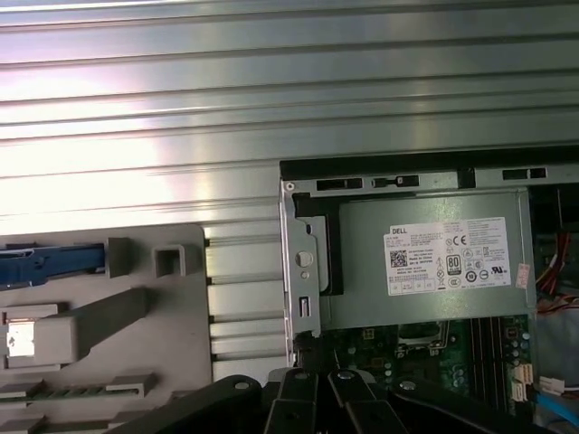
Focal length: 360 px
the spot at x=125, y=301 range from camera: 31.7 centimeters.
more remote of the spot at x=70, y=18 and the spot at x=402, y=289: The spot at x=70, y=18.
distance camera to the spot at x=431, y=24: 38.0 centimeters.
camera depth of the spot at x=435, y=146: 37.7 centimeters.
